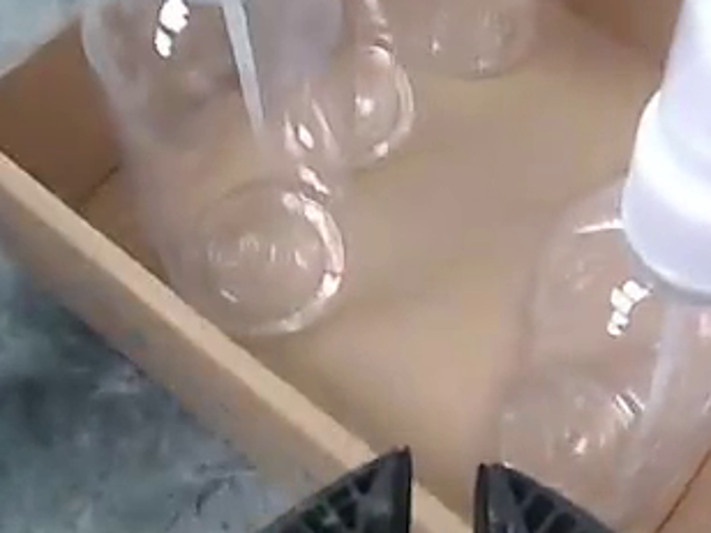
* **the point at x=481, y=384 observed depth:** 241 mm.
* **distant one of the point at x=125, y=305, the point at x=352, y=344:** The point at x=352, y=344.
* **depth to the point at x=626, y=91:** 277 mm.
